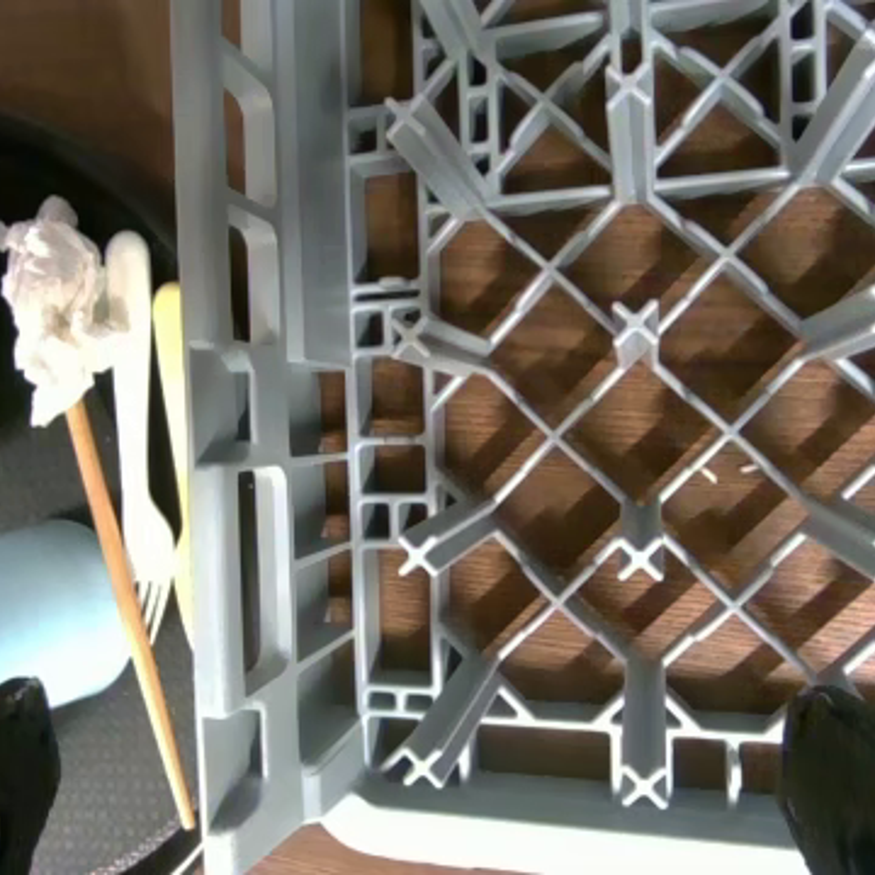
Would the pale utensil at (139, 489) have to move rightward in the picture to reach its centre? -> yes
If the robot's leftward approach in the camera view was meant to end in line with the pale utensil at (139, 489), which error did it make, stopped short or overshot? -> stopped short
